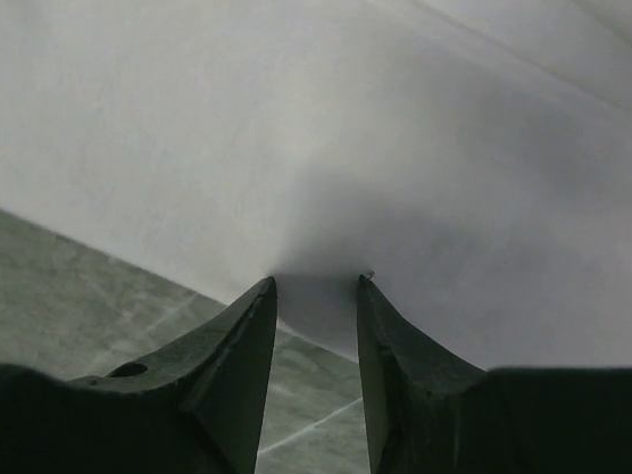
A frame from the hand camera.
Question: I want to know how far the spot at (302, 247) is from the camera.
Answer: The camera is 15.1 cm from the spot at (302, 247).

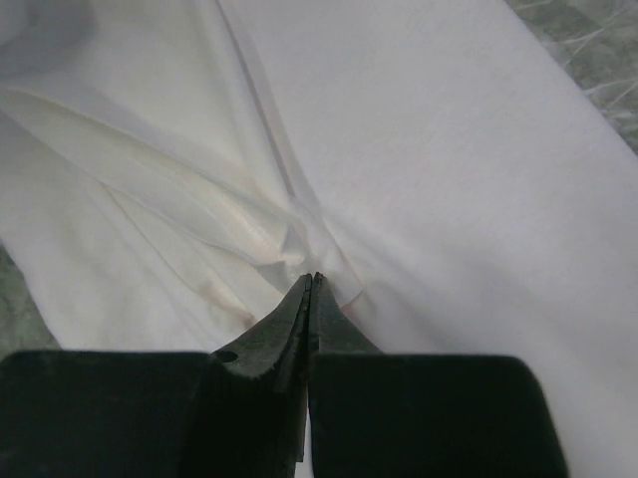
Question: I want to know how far the spot at (223, 91) is from the camera.
Answer: The camera is 16.8 cm from the spot at (223, 91).

